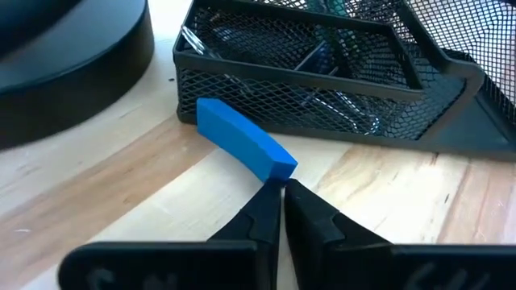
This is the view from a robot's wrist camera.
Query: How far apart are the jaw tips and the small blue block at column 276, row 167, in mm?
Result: 21
